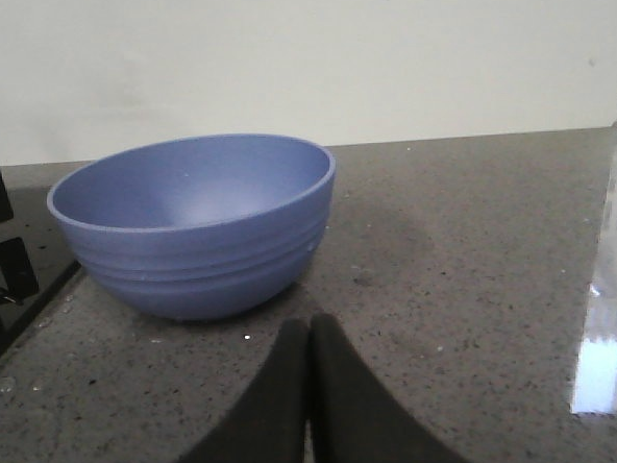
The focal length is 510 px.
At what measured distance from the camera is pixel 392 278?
300 millimetres

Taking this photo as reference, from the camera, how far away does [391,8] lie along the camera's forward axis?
20.31 inches

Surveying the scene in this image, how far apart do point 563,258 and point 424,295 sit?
96 mm

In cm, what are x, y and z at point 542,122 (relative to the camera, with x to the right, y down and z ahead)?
(25.9, -12.1, 56.4)

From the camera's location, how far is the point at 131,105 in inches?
22.23

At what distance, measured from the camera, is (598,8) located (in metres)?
0.510

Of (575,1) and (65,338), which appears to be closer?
(65,338)

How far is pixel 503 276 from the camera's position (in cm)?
29.5

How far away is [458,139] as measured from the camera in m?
0.538

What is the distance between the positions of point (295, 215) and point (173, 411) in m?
0.098

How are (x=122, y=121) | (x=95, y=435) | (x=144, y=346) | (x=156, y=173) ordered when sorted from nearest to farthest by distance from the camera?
(x=95, y=435) → (x=144, y=346) → (x=156, y=173) → (x=122, y=121)

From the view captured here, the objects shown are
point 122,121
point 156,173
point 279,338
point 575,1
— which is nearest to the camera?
point 279,338

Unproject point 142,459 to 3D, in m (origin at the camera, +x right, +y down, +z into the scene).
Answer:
(-0.063, 0.086, 0.198)

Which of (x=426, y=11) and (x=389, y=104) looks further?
(x=389, y=104)

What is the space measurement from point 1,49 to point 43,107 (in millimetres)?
69

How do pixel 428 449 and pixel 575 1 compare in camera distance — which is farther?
pixel 575 1

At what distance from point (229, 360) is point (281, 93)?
14.80 inches

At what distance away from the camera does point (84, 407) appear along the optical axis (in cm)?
22.5

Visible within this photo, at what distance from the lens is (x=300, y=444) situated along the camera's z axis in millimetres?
69

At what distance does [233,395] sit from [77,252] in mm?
96

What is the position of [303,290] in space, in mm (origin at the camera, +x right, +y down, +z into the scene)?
(-3, 34, 297)

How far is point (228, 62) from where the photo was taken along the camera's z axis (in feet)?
1.778

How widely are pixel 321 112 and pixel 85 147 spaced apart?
0.273 m
